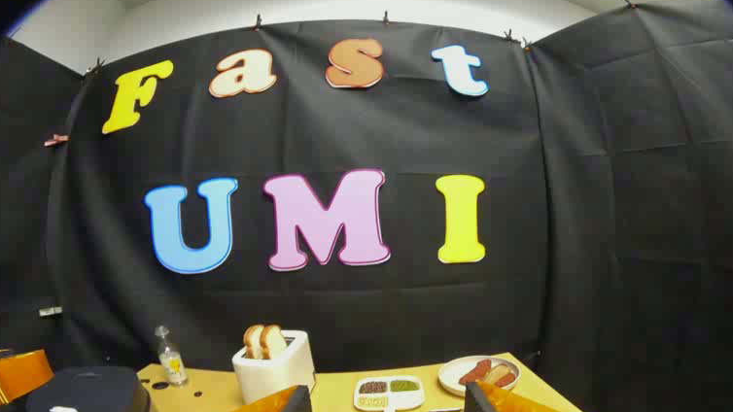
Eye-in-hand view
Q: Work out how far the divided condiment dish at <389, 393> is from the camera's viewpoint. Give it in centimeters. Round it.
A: Around 58 cm.
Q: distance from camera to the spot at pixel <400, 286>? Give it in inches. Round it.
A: Its depth is about 35 in.
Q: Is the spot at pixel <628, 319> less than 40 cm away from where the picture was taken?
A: no
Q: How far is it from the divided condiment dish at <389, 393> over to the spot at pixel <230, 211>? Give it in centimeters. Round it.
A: Approximately 71 cm.
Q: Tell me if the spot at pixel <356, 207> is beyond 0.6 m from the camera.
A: yes
